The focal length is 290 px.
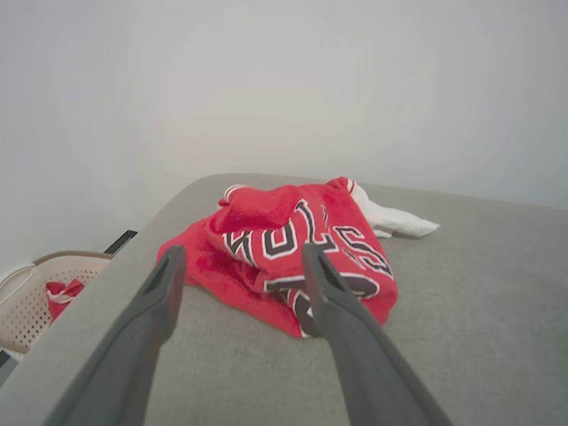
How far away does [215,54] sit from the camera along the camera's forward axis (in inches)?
23.95

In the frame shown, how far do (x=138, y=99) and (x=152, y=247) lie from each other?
19.66 inches

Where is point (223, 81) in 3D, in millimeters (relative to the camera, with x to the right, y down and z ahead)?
(-130, -285, 633)

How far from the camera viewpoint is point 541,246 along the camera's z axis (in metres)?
0.362

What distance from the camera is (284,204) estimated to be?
27.6 centimetres

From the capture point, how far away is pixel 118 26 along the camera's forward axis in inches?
23.96

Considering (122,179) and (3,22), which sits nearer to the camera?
(3,22)

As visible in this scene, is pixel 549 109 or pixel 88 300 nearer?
pixel 88 300

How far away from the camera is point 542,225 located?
0.404m

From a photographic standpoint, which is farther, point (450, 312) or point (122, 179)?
point (122, 179)

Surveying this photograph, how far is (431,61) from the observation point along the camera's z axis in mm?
560

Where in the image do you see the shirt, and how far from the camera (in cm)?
[249,236], 23.4 cm

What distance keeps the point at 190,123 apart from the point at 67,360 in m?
0.584

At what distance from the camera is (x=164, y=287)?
0.081 m

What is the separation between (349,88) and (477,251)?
15.63 inches

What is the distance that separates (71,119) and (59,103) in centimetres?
4.6

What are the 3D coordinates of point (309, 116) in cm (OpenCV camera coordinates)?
(5.3, -20.6, 64.0)

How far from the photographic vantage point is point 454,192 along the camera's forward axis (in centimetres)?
67.2
